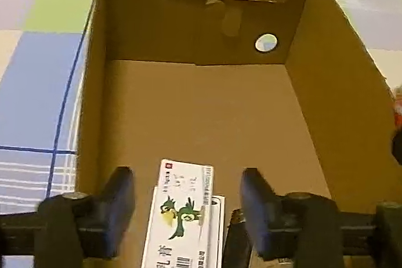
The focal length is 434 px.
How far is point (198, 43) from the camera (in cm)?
46.3
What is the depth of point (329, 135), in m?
0.38
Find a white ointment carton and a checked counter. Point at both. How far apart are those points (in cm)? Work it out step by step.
White ointment carton: at (183, 237), depth ~ 26.6 cm
Checked counter: at (16, 75), depth ~ 43.7 cm
Difference across the image ~ 20.8 cm
Depth difference = 43.7 - 26.6 = 17.1 cm
Total distance = sqrt(difference across the image**2 + depth difference**2) = sqrt(20.8**2 + 17.1**2) = 26.9 cm
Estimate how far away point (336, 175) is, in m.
0.36
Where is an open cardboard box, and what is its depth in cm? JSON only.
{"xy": [341, 63], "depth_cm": 36.4}
